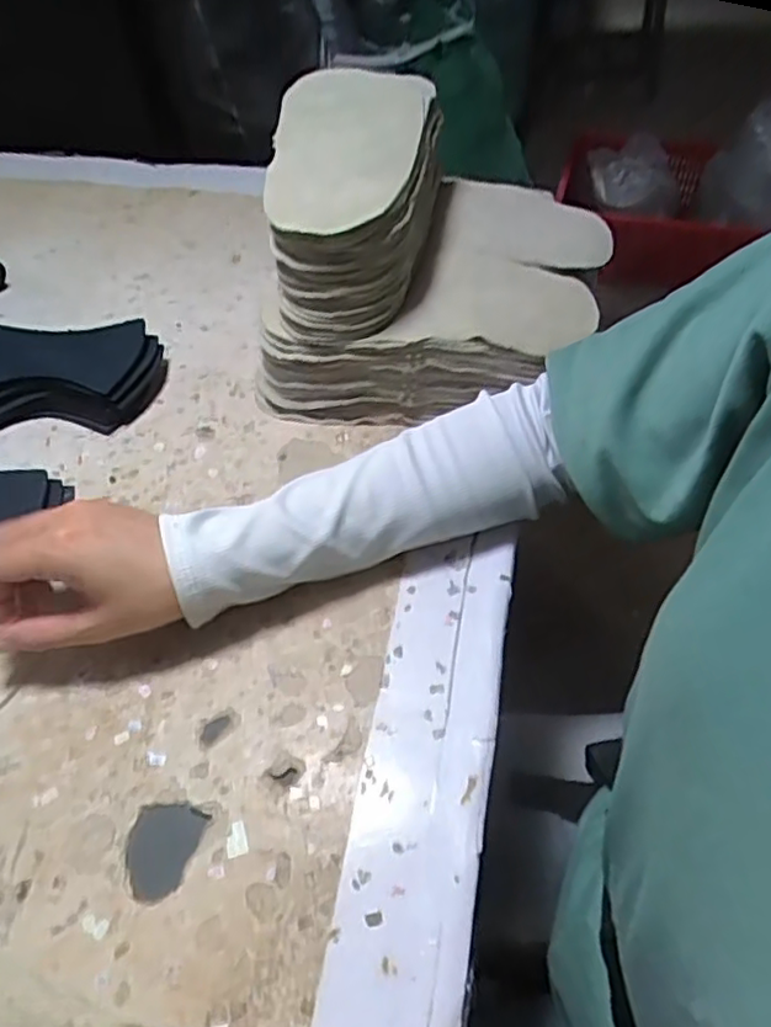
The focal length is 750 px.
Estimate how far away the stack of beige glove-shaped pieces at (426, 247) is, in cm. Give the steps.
Endpoints: (270, 247), (614, 247)
Real size ≈ 23.1 cm
Size in pixels = 614 - 270 = 344 px
Depth = focal length × real size / size in pixels = 750 × 23.1 / 344 = 50.4 cm
